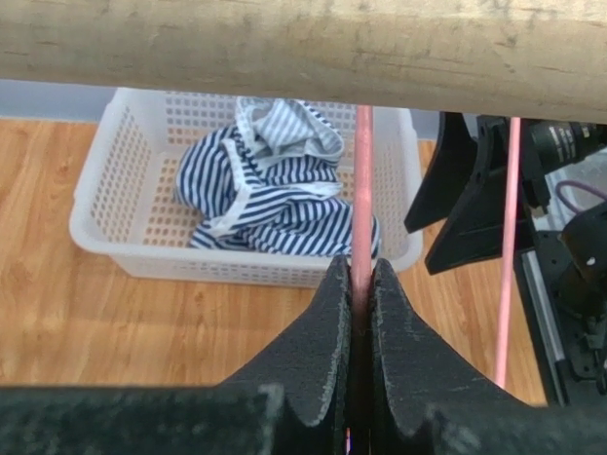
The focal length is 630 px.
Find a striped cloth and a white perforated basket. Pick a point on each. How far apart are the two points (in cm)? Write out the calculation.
Striped cloth: at (259, 180), depth ~ 71.3 cm
White perforated basket: at (133, 227), depth ~ 71.5 cm
Offset across the image ~ 15.3 cm
Depth offset = 71.5 - 71.3 = 0.2 cm
Straight-line distance = sqrt(offset across the image**2 + depth offset**2) = sqrt(15.3**2 + 0.2**2) = 15.3 cm
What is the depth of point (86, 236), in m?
0.60
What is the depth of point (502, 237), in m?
0.45
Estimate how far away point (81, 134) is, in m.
0.82
